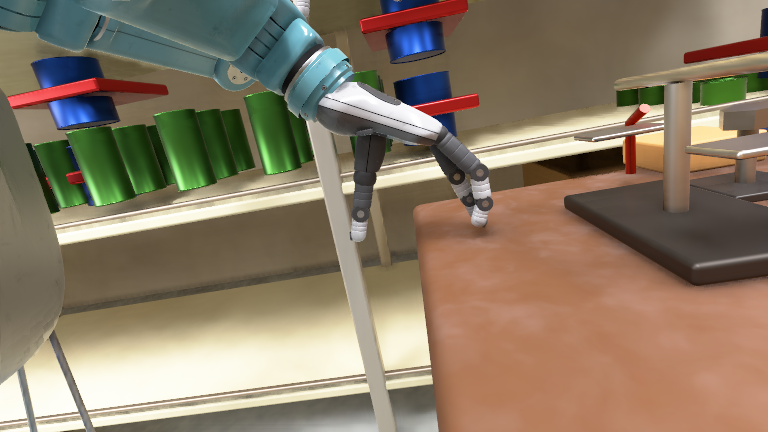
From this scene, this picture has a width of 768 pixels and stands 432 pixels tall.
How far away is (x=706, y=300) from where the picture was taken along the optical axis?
0.668 ft

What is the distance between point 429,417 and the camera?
109.8 centimetres

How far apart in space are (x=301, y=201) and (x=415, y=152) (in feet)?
1.42

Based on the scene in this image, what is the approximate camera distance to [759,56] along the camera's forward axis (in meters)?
0.20

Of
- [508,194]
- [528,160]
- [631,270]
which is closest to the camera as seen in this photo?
[631,270]

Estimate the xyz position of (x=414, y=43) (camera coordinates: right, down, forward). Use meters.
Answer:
(0.074, -0.420, 0.916)

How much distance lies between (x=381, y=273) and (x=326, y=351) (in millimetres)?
546

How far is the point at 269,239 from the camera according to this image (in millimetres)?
2376

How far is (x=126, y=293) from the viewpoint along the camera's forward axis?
2526 mm

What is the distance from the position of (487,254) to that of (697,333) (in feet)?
0.49

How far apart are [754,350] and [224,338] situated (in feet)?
4.82

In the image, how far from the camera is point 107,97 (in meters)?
1.06

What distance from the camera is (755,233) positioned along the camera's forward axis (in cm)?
23.3

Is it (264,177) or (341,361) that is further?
(264,177)

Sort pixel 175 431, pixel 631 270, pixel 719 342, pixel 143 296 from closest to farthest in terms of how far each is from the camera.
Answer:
1. pixel 719 342
2. pixel 631 270
3. pixel 175 431
4. pixel 143 296

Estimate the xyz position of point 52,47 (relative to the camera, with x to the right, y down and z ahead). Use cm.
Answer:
(-90.7, -46.1, 102.8)

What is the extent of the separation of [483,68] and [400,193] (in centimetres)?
83.0

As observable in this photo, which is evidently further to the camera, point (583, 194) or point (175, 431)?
point (175, 431)

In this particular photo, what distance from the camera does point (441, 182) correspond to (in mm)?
2231

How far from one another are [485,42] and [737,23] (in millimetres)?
1284

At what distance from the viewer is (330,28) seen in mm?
1412

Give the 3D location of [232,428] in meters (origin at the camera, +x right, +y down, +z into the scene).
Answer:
(-0.485, 0.680, 1.203)

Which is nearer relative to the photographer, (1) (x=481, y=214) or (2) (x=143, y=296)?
(1) (x=481, y=214)
